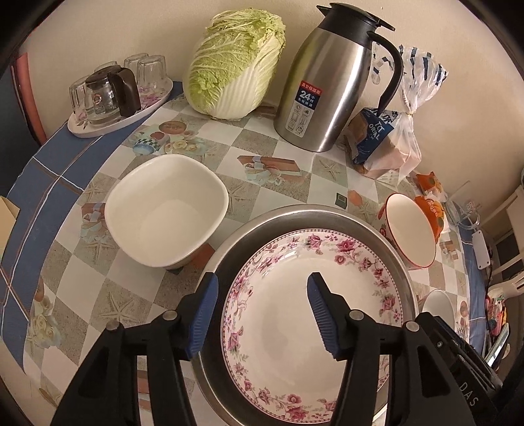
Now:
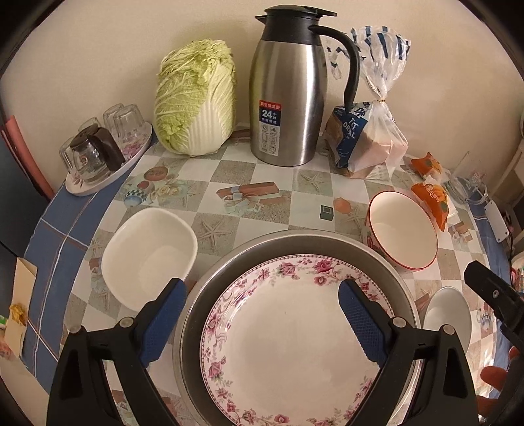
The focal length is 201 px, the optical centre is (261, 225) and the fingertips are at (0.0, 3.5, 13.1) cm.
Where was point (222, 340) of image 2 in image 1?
[242, 308]
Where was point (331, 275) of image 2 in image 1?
[350, 256]
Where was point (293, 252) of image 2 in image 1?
[322, 227]
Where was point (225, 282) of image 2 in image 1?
[254, 245]
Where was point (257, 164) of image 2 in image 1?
[279, 140]
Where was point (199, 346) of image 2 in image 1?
[222, 312]
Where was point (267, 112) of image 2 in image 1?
[305, 94]
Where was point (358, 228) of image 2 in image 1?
[367, 221]
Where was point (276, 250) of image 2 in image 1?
[307, 221]
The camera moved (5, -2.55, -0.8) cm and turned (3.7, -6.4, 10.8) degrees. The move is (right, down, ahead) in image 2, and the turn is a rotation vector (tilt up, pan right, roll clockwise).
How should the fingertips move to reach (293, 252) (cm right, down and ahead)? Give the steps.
Match in image 1: (322, 227)
Lens distortion: small
Corrected for the turn = (322, 227) rotated by (-3.7, 6.4, -10.8) degrees = (348, 226)
Parallax in x = 348 - 293 = 55 px
Pixels from centre = 348 - 261 = 87 px
Depth = (focal length × move right - pixels from centre × move ahead) / parallax = (201 × 5 - 87 × (-0.8)) / 55 = (1005 - (-69.6)) / 55 = 1074.6 / 55 = 19.5 cm
Right of the camera = (x - centre x) × depth / focal length = (293 - 261) × 19.5 / 201 = 3.1 cm
Down from the camera = (y - centre y) × depth / focal length = (252 - 225) × 19.5 / 201 = 2.6 cm
From the fingertips = (right, down, depth) - fingertips = (3.1, 2.6, 19.5) - (0.0, 3.5, 13.1) = (3.1, -0.9, 6.4) cm
Between the fingers? no
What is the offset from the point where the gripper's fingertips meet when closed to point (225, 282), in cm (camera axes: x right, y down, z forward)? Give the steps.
Match in image 1: (254, 245)
Lens distortion: small
Corrected for the turn = (254, 245) rotated by (-3.7, 6.4, -10.8) degrees = (282, 257)
Parallax in x = 282 - 225 = 57 px
Pixels from centre = 282 - 261 = 21 px
Depth = (focal length × move right - pixels from centre × move ahead) / parallax = (201 × 5 - 21 × (-0.8)) / 57 = (1005 - (-16.8)) / 57 = 1021.8 / 57 = 17.9 cm
Right of the camera ≈ -3.3 cm
Down from the camera ≈ 5.3 cm
From the fingertips = (right, down, depth) - fingertips = (-3.3, 5.3, 17.9) - (0.0, 3.5, 13.1) = (-3.3, 1.8, 4.8) cm
Between the fingers? no
